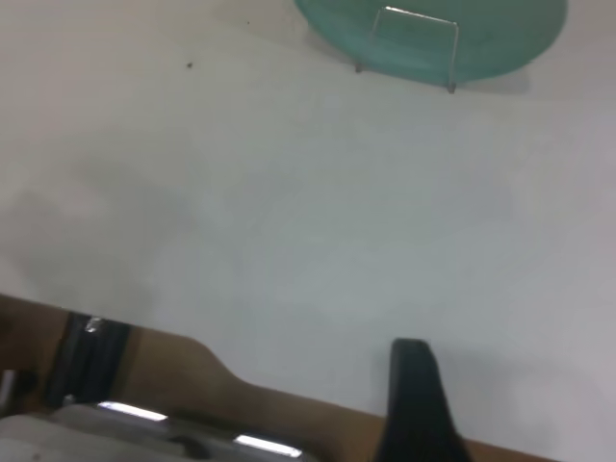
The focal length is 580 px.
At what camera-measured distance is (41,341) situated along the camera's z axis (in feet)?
1.672

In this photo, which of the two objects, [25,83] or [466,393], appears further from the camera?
[25,83]

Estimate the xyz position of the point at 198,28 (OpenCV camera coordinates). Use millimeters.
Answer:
(-97, -194, 552)

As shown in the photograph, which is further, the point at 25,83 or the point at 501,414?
the point at 25,83

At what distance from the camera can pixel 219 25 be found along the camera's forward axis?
55.1cm

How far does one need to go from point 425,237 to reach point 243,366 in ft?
0.624

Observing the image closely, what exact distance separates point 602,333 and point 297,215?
268 millimetres

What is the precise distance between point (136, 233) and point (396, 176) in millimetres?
235

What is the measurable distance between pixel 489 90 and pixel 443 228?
0.131 meters

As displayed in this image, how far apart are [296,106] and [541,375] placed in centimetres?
30.9

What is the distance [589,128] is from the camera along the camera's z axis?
51.0 centimetres

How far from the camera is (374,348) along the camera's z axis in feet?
1.604

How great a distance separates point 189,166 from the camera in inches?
20.82

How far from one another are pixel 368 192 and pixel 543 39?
179 millimetres

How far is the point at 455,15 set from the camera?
1.624 ft

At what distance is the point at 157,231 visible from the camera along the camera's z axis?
0.519m

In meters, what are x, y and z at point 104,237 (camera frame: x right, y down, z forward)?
(-0.176, 0.001, 0.522)

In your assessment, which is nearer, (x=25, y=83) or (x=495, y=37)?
(x=495, y=37)

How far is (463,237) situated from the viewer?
501 mm

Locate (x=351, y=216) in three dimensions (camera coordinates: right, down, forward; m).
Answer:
(0.043, -0.017, 0.510)

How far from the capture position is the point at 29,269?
520 mm
